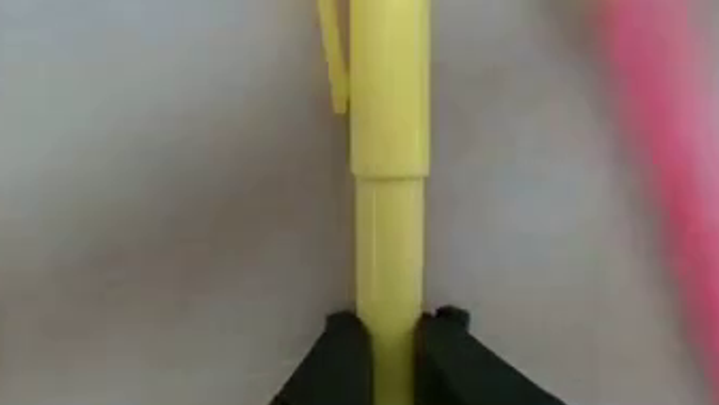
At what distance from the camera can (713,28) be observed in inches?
5.03

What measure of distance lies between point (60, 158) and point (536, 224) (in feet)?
0.268

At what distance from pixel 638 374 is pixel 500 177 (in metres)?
0.046

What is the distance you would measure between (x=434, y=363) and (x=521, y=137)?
52 millimetres

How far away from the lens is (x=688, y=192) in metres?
0.129

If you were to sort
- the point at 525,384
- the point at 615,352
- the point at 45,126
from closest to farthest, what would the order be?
the point at 525,384, the point at 45,126, the point at 615,352

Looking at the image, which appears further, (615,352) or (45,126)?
(615,352)

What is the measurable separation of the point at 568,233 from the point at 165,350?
0.074 meters

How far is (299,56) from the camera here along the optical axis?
0.114 meters

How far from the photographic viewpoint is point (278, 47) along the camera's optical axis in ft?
0.372

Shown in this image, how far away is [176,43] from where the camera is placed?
0.361 ft

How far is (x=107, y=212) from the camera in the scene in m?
0.110

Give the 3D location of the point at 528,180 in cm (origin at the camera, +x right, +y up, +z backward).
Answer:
(2.9, 0.4, -12.4)

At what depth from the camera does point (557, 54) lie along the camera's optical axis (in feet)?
0.402

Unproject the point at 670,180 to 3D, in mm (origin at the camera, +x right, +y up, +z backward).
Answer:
(56, 4, -128)

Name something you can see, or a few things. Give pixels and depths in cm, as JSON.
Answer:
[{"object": "yellow pen", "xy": [391, 79], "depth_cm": 10.6}]

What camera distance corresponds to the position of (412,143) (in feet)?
0.352
